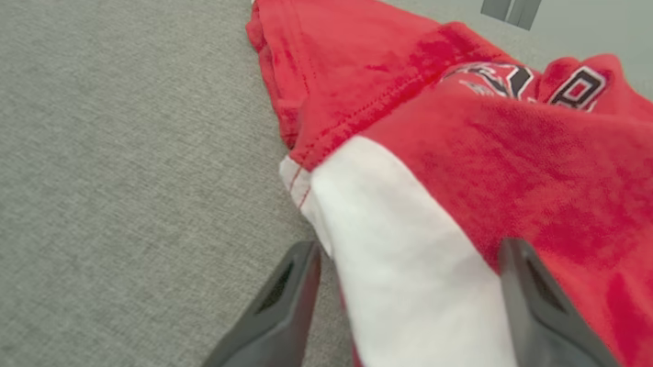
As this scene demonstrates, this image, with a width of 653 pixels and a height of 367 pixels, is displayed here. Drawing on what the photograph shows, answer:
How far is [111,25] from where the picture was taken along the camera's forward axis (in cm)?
26.2

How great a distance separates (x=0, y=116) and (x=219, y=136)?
0.294 feet

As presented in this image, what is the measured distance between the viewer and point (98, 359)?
0.449ft

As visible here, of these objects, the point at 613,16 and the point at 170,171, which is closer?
the point at 170,171

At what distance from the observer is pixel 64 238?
165 mm

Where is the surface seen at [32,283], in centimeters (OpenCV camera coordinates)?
(-9.2, 3.2, 15.3)

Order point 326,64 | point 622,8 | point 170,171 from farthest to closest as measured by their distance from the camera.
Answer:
point 622,8, point 326,64, point 170,171

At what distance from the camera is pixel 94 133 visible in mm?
200

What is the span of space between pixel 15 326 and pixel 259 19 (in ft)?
0.592

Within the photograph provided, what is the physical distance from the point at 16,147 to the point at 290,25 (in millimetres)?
130

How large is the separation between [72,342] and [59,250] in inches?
1.39

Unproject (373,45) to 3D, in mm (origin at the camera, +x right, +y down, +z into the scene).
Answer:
(23, -66, 220)

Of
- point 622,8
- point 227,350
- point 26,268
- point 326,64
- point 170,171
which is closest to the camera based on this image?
point 227,350

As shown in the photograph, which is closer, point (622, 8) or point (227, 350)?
point (227, 350)

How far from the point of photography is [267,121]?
210mm

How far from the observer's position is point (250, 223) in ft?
0.558

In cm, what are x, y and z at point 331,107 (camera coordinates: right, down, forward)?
(0.2, -2.9, 17.6)

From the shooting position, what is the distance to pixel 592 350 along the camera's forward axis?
6.8 cm

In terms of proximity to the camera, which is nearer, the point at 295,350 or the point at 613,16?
the point at 295,350

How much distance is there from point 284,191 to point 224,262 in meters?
0.038

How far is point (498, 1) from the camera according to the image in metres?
0.616

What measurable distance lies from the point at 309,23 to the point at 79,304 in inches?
6.43

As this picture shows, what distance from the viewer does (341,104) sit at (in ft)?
0.578
